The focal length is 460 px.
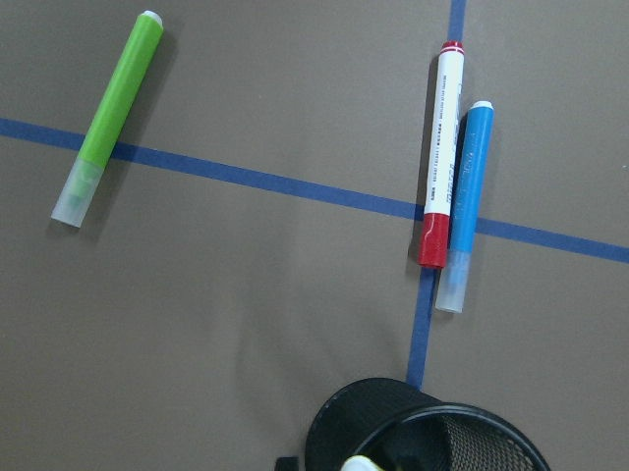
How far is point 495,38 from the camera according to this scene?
0.307m

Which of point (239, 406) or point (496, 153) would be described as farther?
point (496, 153)

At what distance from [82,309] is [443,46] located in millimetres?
267

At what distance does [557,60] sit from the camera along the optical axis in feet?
1.017

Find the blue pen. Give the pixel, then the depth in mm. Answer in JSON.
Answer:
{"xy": [464, 205], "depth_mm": 272}

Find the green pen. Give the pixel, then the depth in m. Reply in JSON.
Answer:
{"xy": [111, 117], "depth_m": 0.255}

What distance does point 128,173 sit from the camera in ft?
0.862

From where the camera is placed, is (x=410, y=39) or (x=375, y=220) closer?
(x=375, y=220)

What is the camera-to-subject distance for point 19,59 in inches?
10.45

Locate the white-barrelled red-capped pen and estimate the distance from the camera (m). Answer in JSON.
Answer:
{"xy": [440, 156], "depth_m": 0.275}

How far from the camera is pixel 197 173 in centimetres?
26.7

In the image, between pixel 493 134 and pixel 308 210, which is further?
pixel 493 134

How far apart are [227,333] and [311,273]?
58 mm

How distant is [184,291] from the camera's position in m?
0.255

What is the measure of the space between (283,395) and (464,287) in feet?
0.398

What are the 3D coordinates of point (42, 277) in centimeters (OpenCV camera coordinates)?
(-14.8, 2.2, 24.8)

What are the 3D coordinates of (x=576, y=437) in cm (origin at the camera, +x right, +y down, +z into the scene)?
(15.6, 11.9, 27.0)

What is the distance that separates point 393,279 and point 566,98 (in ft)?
0.570

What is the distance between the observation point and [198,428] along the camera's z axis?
0.245 m

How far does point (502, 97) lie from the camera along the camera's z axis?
30.0 cm
